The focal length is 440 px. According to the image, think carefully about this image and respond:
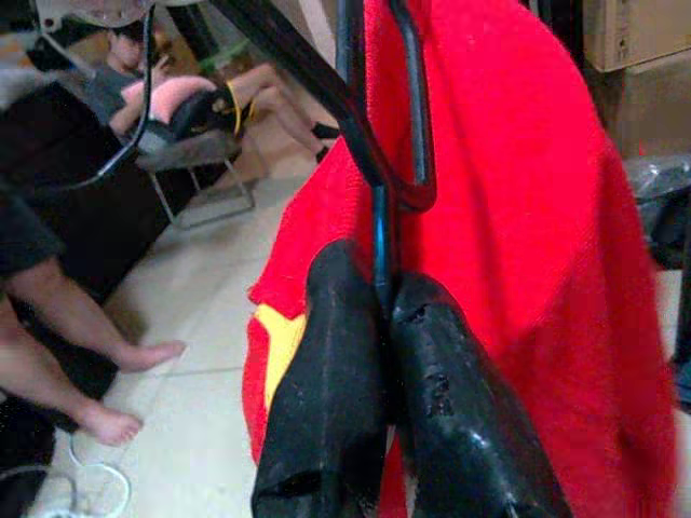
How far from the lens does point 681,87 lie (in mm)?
883

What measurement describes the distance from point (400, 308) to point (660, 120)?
3.636 feet

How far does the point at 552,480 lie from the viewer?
55mm

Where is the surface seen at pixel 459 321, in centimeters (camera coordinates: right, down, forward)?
(1.9, 1.1, 7.3)

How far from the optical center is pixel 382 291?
0.082 metres

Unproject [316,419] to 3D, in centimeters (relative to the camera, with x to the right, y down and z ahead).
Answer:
(-0.4, 2.2, 5.7)

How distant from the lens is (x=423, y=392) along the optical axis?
0.206 ft

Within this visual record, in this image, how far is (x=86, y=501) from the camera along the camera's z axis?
4.084 feet

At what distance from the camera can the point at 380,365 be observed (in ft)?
0.221

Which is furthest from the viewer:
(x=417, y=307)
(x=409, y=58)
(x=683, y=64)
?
(x=683, y=64)

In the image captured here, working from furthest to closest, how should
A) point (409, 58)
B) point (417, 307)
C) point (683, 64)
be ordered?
point (683, 64) → point (409, 58) → point (417, 307)

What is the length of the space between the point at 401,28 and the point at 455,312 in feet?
0.320

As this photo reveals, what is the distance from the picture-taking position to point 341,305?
7.2 centimetres

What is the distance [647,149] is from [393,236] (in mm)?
1103

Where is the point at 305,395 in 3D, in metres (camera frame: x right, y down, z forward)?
(-0.005, 0.019, 0.060)

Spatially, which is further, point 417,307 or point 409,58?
point 409,58

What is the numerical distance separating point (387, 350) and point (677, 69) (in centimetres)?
110.6

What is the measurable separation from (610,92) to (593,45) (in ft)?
0.369

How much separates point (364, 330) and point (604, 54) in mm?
1084

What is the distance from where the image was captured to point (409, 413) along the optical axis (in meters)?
0.064

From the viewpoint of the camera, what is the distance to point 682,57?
2.845ft
